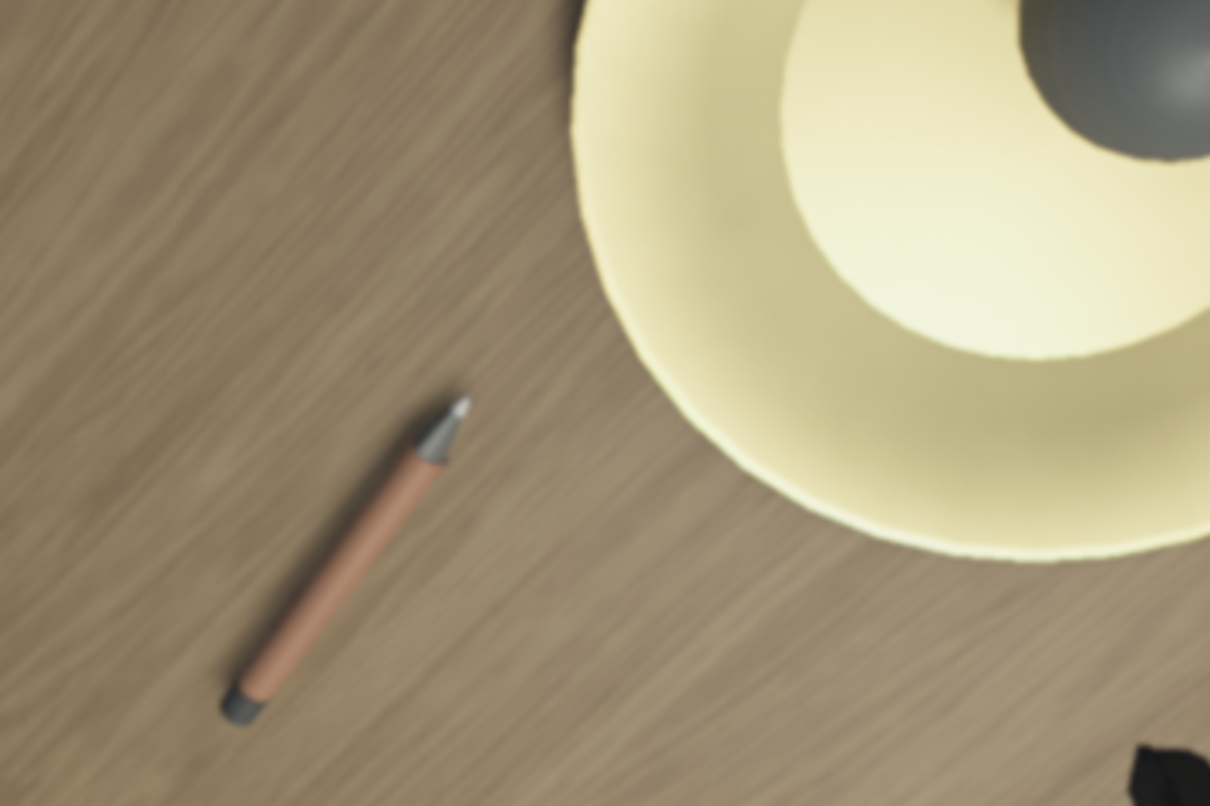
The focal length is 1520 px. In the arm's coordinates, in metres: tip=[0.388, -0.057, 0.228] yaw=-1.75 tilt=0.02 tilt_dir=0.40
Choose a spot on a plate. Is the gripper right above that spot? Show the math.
Plate: at (904, 146)
Spot straight below the gripper: (615, 18)
Offset right in the picture ≈ 0.073 m
Offset up in the picture ≈ -0.035 m
Picture right, in the arm's axes = (cos(yaw), sin(yaw)) = (cos(-1.75), sin(-1.75)) = (-0.178, -0.984)
Picture up, in the arm's axes = (-sin(yaw), cos(yaw)) = (0.984, -0.178)
Move = offset right × picture right + offset up × picture up = 0.073 × (-0.178, -0.984) + (-0.035) × (0.984, -0.178) = (-0.047, -0.066) m
Goal = tip + move = (0.388, -0.057) + (-0.047, -0.066) = (0.341, -0.123) m
Distance to move = √((-0.047)² + (-0.066)²) = 0.081 m
Lined up (within 0.02 m)? 0.081 ≥ 0.02, so no
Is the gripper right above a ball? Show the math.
Ball: at (1177, 8)
Spot straight below the gripper: (615, 18)
Offset right in the picture ≈ 0.113 m
Offset up in the picture ≈ 0.015 m
Picture right, in the arm's axes = (cos(yaw), sin(yaw)) = (cos(-1.75), sin(-1.75)) = (-0.178, -0.984)
Picture up, in the arm's axes = (-sin(yaw), cos(yaw)) = (0.984, -0.178)
Move = offset right × picture right + offset up × picture up = 0.113 × (-0.178, -0.984) + 0.015 × (0.984, -0.178) = (-0.005, -0.114) m
Goal = tip + move = (0.388, -0.057) + (-0.005, -0.114) = (0.383, -0.171) m
Distance to move = √((-0.005)² + (-0.114)²) = 0.114 m
Lined up (within 0.02 m)? 0.114 ≥ 0.02, so no
